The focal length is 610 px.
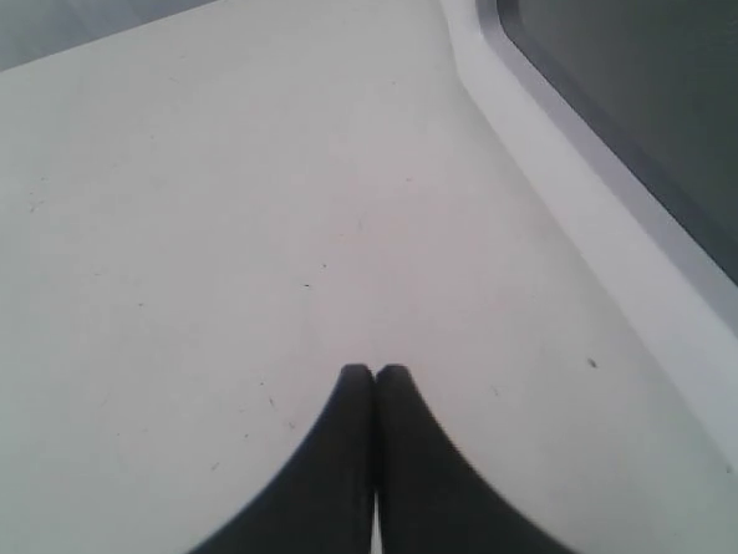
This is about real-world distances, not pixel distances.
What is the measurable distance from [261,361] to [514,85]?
194 millimetres

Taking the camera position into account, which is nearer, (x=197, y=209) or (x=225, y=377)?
(x=225, y=377)

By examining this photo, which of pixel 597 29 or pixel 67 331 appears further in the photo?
pixel 67 331

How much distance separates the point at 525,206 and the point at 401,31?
0.238 meters

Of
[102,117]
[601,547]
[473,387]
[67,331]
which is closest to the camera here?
[601,547]

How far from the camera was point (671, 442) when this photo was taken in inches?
9.19

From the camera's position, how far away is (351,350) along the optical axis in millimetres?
302

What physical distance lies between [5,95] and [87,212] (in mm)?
245

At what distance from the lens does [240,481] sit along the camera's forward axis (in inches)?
10.51

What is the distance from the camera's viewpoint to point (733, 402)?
0.200 m

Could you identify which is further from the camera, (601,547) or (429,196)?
(429,196)

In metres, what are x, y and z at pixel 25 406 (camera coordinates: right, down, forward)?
(-0.180, 0.067, 0.327)

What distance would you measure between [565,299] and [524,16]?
0.143m

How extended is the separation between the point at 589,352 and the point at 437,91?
0.238 metres

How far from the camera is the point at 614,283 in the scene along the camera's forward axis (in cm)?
26.6

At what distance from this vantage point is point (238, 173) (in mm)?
425

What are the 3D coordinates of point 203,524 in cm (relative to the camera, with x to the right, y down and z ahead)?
(-6.7, 10.0, 25.7)

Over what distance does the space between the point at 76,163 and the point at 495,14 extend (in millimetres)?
339

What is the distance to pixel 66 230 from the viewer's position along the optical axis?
1.399 ft

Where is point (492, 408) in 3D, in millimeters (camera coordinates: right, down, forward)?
(52, 55, 262)

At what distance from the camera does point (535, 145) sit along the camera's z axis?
0.312m

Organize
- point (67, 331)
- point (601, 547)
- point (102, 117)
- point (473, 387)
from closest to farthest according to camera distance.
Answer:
1. point (601, 547)
2. point (473, 387)
3. point (67, 331)
4. point (102, 117)

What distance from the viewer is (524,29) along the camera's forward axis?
0.310m
